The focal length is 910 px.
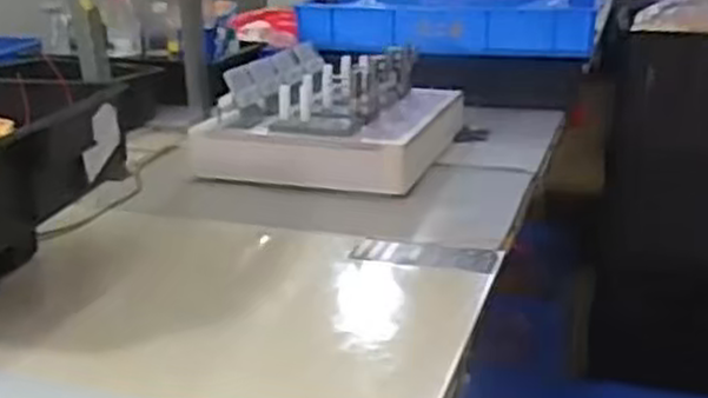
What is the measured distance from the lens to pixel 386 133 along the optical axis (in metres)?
1.27

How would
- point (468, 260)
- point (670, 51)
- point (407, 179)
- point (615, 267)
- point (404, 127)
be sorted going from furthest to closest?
point (615, 267) > point (670, 51) > point (404, 127) > point (407, 179) > point (468, 260)

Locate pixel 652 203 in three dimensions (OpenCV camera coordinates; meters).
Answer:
(0.578, 0.008, 1.784)

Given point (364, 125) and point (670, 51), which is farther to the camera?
point (670, 51)

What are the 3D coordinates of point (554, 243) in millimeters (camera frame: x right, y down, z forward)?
(445, 98, 2036)

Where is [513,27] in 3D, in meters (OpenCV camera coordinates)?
(0.294, -0.317, 1.703)

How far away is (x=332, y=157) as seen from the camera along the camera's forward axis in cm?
122.5

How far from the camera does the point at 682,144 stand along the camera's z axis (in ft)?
5.69

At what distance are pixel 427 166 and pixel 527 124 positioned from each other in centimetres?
38.3

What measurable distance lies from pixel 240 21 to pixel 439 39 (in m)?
0.58

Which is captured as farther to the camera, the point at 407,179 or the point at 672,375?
the point at 672,375

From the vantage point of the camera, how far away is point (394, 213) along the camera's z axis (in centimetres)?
122.2

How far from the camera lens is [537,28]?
169.7cm

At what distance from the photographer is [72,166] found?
2.862 ft

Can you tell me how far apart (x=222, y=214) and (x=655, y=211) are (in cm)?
93.1

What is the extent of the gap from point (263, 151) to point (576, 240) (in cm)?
99.4

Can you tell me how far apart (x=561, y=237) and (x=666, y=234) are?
0.29 metres

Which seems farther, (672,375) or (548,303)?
(548,303)

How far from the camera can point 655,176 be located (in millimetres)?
1756

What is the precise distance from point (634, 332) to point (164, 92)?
3.429ft

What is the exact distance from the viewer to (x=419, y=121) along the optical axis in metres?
1.34

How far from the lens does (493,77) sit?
5.398 feet

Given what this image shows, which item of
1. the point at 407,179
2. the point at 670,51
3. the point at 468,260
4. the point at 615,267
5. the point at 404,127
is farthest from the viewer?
the point at 615,267
